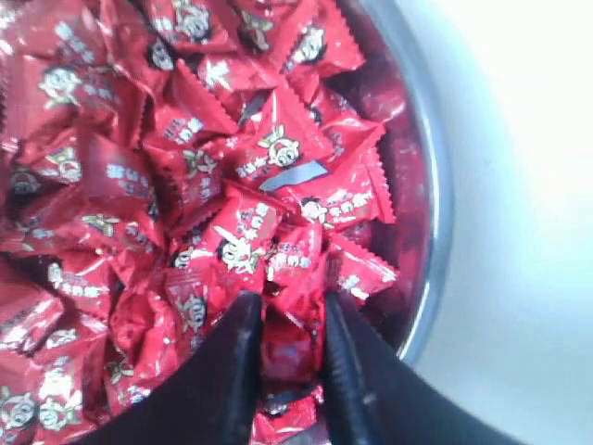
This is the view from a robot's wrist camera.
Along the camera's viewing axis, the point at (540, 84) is 19 centimeters out.
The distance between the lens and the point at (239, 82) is 16 centimeters.
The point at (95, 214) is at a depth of 15 centimeters.
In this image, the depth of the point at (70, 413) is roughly 16 centimeters.
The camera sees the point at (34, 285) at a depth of 17 centimeters.
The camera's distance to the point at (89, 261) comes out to 17 centimeters.
